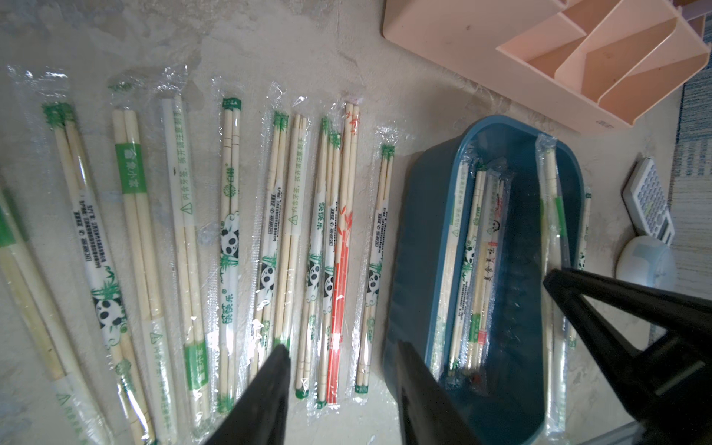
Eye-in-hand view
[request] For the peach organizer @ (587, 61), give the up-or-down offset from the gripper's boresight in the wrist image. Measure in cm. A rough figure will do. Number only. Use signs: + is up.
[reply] 11
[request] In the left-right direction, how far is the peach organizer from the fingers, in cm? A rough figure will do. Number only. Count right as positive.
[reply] 26
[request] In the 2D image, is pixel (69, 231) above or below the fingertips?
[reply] above
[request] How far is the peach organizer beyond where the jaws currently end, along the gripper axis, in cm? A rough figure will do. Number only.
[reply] 24
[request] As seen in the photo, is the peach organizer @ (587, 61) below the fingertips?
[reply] no
